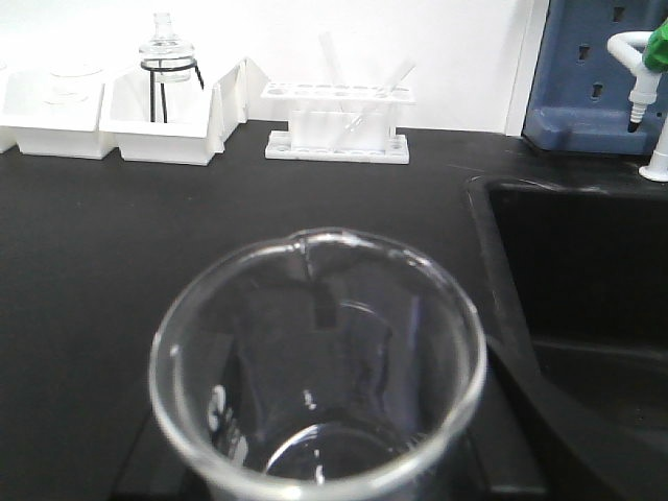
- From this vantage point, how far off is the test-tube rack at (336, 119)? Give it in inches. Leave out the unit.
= 30.4
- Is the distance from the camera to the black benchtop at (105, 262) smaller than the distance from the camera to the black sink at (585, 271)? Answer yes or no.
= Yes
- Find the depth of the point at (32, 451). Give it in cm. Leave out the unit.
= 35.5
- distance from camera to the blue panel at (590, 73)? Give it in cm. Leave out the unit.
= 79.6
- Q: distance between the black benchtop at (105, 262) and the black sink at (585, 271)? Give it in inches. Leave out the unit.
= 25.1
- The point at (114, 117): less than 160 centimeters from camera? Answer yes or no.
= Yes
